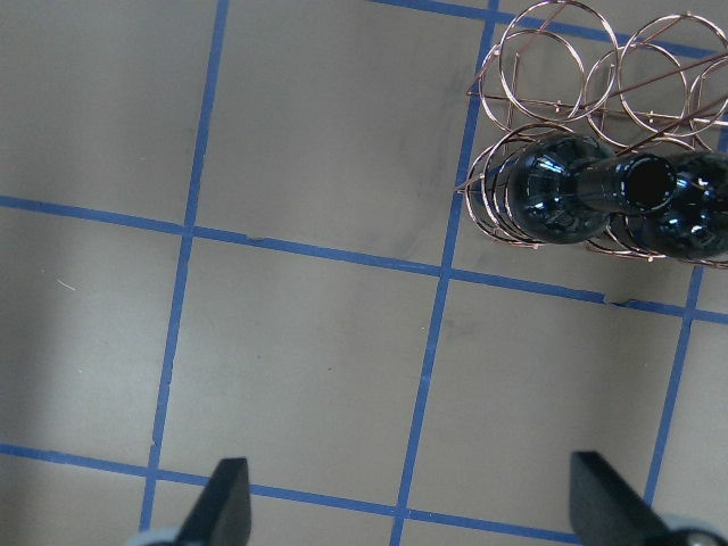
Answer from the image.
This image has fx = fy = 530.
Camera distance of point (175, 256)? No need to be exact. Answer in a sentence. The distance between the lens and point (175, 256) is 20 inches.
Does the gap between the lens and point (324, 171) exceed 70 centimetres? no
